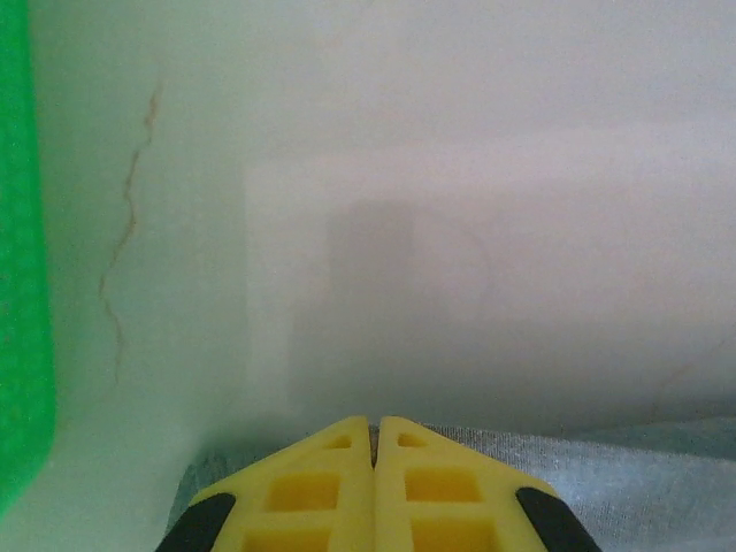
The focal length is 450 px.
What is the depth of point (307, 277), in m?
0.145
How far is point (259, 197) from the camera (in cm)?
14.3
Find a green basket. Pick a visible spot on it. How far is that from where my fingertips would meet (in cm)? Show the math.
Where the fingertips would meet: at (376, 443), depth ≈ 9.4 cm
Green basket: at (27, 367), depth ≈ 12.8 cm
Ahead = object depth - fingertip depth = 12.8 - 9.4 = 3.4 cm
Right of the fingertips ≈ -9.9 cm
Down from the fingertips ≈ -0.9 cm
Total distance = √(ahead² + right² + down²) = √(3.4² + (-9.9)² + (-0.9)²) = 10.5 cm
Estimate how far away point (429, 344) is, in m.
0.148
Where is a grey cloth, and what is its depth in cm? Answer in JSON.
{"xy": [642, 495], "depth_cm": 13.6}
